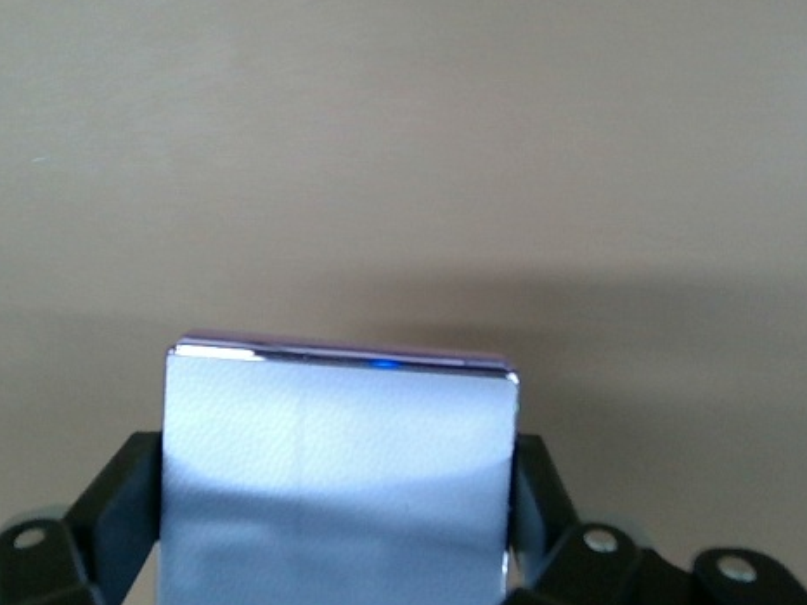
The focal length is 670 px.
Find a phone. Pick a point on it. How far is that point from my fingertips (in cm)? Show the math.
Where the fingertips would meet: at (342, 460), depth ≈ 16.4 cm
Phone: at (335, 494), depth ≈ 13.8 cm
Ahead = object depth - fingertip depth = 13.8 - 16.4 = -2.6 cm
Right of the fingertips ≈ 0.0 cm
Down from the fingertips ≈ -0.2 cm
Straight-line distance = sqrt(ahead^2 + right^2 + down^2) = sqrt((-2.6)^2 + 0.0^2 + (-0.2)^2) = 2.6 cm
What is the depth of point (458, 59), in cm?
27.2
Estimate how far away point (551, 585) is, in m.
0.097
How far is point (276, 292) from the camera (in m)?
0.278
